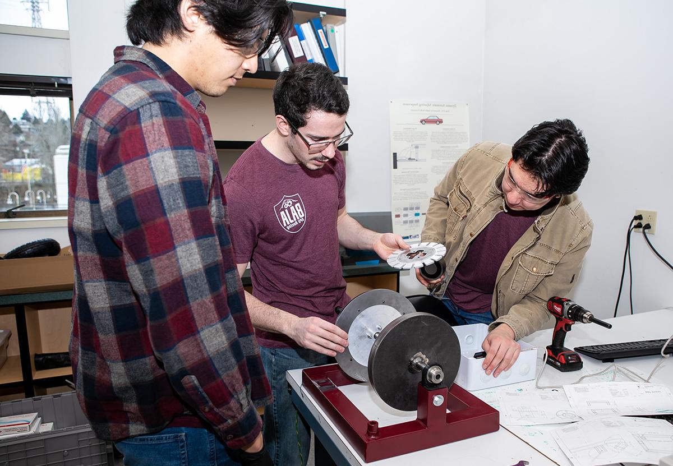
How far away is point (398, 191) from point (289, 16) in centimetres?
226

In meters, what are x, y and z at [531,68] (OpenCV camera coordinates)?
(1.21, -1.02, 2.75)

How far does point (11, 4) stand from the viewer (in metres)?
2.82

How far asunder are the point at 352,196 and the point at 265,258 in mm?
1594

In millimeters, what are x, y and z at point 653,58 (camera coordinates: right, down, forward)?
(1464, -807, 2059)

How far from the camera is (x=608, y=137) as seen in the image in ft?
7.45

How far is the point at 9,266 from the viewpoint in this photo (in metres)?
2.01

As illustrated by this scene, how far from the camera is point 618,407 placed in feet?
3.87

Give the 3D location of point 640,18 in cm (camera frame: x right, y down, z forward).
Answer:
(144, -102, 211)

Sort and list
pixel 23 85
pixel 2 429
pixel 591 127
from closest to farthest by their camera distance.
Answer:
pixel 2 429
pixel 591 127
pixel 23 85

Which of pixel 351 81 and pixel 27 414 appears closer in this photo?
pixel 27 414

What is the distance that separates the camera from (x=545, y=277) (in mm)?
1595

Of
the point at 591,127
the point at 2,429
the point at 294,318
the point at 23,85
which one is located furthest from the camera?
the point at 23,85

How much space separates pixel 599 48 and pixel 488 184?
3.99 feet

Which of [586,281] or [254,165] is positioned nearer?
[254,165]

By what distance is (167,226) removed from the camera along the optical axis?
0.68 metres

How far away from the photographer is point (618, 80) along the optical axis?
7.28 ft

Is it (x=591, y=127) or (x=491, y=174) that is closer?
(x=491, y=174)

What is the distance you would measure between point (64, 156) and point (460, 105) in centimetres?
283

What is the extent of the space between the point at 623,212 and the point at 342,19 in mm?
1858

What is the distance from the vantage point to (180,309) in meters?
0.71

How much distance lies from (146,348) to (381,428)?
0.55 m

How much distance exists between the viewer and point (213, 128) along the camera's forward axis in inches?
102
